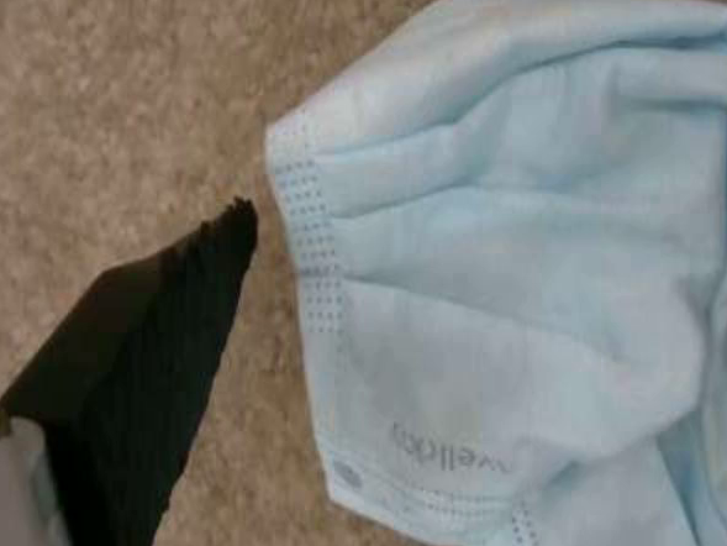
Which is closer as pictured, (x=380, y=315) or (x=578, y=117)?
(x=578, y=117)

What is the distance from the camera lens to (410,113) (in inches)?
4.44

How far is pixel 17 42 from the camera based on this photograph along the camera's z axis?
0.154 metres

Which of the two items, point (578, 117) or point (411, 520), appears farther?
point (411, 520)

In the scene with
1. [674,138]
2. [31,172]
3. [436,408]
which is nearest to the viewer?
[674,138]

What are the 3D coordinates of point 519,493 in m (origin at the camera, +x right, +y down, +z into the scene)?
(0.031, 0.032, 0.117)

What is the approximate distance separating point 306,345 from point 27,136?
81 mm

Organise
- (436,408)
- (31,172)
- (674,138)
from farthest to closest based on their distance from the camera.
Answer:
(31,172), (436,408), (674,138)

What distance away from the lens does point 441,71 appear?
0.109m

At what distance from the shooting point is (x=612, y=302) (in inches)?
4.15

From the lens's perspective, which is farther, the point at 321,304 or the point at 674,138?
the point at 321,304

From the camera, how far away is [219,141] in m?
0.141

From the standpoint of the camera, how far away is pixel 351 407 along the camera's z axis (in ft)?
0.427

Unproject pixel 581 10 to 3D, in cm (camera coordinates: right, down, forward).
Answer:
(3.9, -3.5, 10.1)

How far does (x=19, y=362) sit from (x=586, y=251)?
142 mm

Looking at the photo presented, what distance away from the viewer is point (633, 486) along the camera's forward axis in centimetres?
11.5

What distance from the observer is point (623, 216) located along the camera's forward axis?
4.09 inches

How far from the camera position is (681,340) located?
100 mm

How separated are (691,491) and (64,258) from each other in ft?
0.485

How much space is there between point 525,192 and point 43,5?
11.7 centimetres

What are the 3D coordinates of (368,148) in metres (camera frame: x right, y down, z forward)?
(0.001, -0.018, 0.118)

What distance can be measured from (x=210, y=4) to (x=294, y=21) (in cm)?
2.0
